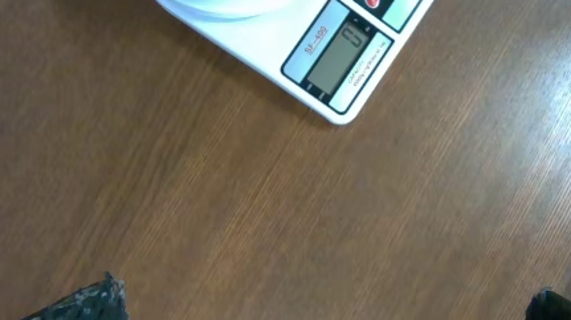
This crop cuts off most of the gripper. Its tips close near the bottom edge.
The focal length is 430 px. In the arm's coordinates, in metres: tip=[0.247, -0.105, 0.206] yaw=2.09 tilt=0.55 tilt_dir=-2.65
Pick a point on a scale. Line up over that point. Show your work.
Scale: pixel (314, 21)
Going straight down, the gripper lands at: (324, 233)
Error right in the picture ~ -0.009 m
Error up in the picture ~ 0.150 m
Picture right, in the arm's axes = (cos(yaw), sin(yaw)) = (cos(2.09), sin(2.09)) = (-0.496, 0.868)
Picture up, in the arm's axes = (-sin(yaw), cos(yaw)) = (-0.868, -0.496)
Move = error right * picture right + error up * picture up = -0.009 * (-0.496, 0.868) + 0.150 * (-0.868, -0.496) = (-0.126, -0.082) m
New position = tip + move = (0.247, -0.105) + (-0.126, -0.082) = (0.121, -0.187) m
Length of the move = sqrt((-0.126)**2 + (-0.082)**2) = 0.150 m
Already lined up (within 0.02 m)? 0.150 >= 0.02, so no
